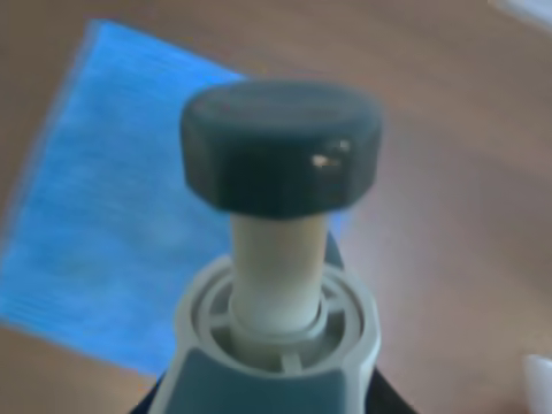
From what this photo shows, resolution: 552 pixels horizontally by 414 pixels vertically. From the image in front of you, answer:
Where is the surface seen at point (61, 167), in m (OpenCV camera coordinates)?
(-0.201, -0.037, 0.338)

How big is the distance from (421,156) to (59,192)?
357 mm

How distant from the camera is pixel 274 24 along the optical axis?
1.191ft

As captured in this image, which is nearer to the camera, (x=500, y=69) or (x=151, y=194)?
(x=151, y=194)

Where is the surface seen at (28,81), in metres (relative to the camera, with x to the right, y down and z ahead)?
(-0.230, -0.117, 0.333)

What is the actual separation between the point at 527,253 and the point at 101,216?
1.438ft

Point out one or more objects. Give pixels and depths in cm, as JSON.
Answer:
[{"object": "cloth", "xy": [107, 243], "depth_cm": 34.6}]

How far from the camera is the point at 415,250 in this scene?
1.280 feet

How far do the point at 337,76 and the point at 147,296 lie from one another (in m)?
0.284

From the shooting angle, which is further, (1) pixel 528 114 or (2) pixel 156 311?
(1) pixel 528 114

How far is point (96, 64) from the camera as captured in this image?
13.39 inches

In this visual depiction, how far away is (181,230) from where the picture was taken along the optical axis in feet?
1.163

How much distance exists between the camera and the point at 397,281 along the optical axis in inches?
15.30

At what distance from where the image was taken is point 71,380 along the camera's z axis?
348 mm

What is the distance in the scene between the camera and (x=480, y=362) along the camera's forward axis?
404 mm

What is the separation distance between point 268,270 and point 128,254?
0.317 m

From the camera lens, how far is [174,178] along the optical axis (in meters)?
0.352

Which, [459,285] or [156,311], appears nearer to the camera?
[156,311]
